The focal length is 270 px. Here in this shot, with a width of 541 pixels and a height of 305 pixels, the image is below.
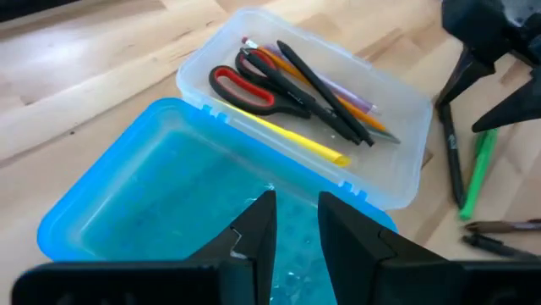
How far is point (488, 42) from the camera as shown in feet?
0.739

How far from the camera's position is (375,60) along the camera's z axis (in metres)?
0.335

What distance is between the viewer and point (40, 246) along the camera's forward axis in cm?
16.5

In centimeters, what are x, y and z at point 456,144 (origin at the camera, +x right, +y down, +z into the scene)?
(19.7, -1.2, 29.2)

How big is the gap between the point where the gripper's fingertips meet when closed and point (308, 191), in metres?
0.124

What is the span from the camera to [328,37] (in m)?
0.336

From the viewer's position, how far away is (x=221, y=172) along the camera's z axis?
0.231 meters

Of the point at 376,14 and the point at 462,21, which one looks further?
the point at 376,14

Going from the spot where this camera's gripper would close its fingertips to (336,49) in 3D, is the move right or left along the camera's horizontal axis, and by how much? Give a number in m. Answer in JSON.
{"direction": "right", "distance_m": 0.053}

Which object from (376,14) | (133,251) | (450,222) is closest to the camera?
(133,251)

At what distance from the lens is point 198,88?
25.2 centimetres

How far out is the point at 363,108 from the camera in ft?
0.937

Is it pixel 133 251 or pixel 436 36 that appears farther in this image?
pixel 436 36

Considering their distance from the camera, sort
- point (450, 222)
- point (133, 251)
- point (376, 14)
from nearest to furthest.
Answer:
point (133, 251) < point (450, 222) < point (376, 14)

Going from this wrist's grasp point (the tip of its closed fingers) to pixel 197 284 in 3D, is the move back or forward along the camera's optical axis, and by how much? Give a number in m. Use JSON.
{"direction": "back", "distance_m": 0.074}

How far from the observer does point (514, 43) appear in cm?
23.0

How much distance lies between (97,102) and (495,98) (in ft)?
1.495

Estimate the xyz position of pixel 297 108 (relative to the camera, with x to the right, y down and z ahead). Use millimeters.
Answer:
(23, -45, 261)

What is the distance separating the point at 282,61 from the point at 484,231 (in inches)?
10.22

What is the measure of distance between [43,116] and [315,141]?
0.766 feet

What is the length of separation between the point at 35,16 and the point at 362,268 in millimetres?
357

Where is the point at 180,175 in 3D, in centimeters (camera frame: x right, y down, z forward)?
(-7.5, 1.6, 22.1)

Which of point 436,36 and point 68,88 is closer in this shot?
point 68,88

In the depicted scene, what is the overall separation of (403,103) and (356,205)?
0.143 metres

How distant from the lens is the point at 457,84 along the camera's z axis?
0.274m

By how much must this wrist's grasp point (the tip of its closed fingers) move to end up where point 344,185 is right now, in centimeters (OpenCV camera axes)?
(4.5, 0.4, 10.2)

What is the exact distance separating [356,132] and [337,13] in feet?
0.632
